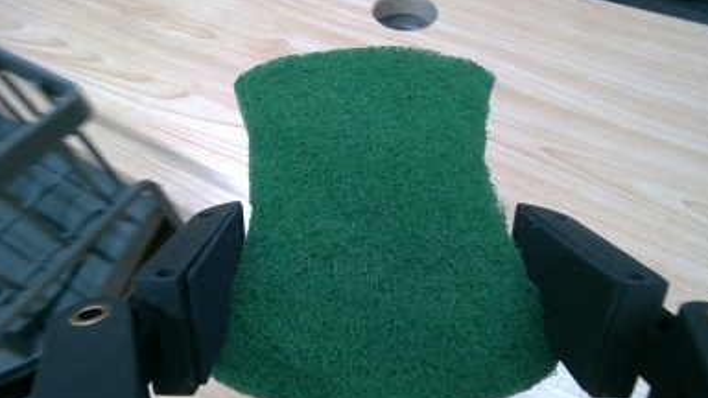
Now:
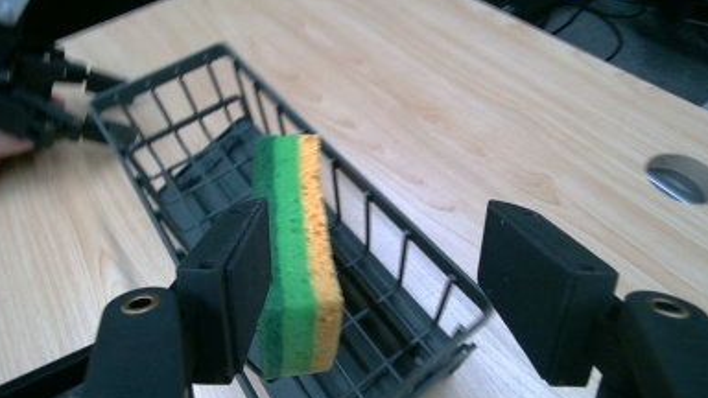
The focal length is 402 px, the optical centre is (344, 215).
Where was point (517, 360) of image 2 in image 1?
hidden
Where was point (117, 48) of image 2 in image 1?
out of view
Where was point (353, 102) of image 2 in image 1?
[62, 20]
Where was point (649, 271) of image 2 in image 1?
hidden
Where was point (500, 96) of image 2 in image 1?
out of view
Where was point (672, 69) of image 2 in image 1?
out of view
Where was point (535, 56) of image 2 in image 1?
out of view
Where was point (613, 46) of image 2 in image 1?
out of view
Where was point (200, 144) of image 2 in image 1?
out of view
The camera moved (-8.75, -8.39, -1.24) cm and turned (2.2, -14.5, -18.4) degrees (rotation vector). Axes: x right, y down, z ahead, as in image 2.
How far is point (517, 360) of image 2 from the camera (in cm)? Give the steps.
Same point in image 1: hidden, so can't triangulate
Depth ≈ 23.3 cm
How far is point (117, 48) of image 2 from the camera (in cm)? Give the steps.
Same point in image 1: out of view, so can't triangulate
Depth ≈ 43.8 cm
